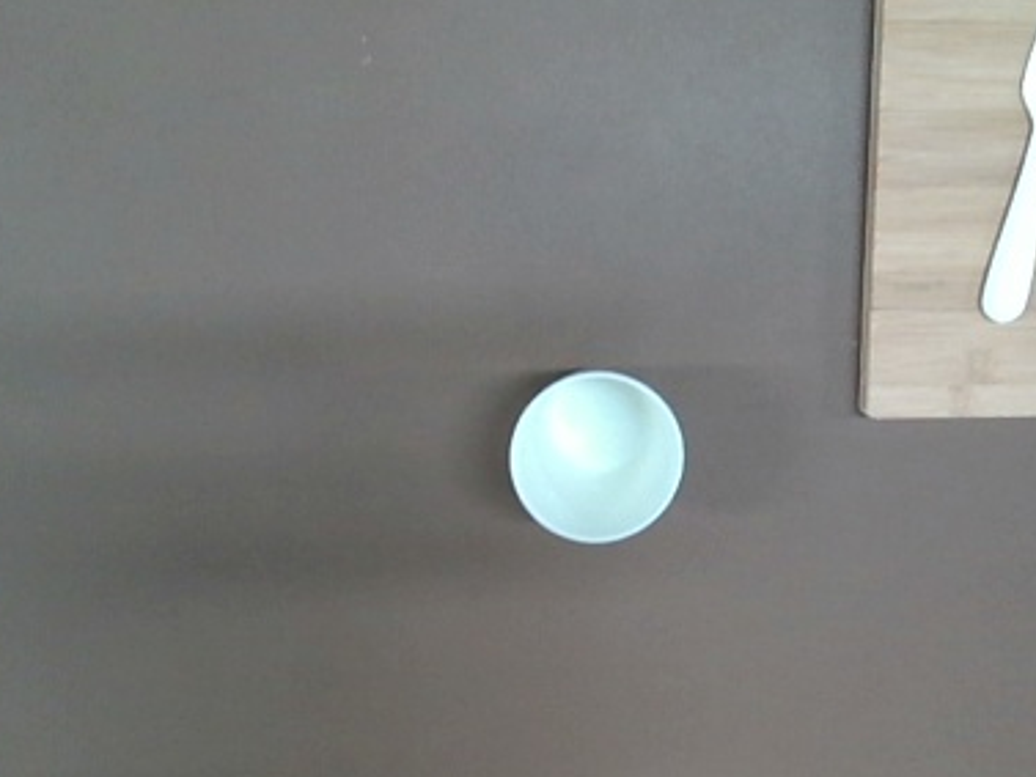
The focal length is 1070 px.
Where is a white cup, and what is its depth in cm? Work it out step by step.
Pixel: (597, 451)
Edges: (596, 372), (596, 542)
Size in pixels = 542 − 372 = 170 px
True size ≈ 8.2 cm
Depth = focal length × true size / size in pixels = 1070 × 8.2 / 170 = 51.6 cm
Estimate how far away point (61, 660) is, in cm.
55.9
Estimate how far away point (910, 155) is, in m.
0.508
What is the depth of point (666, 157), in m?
0.511
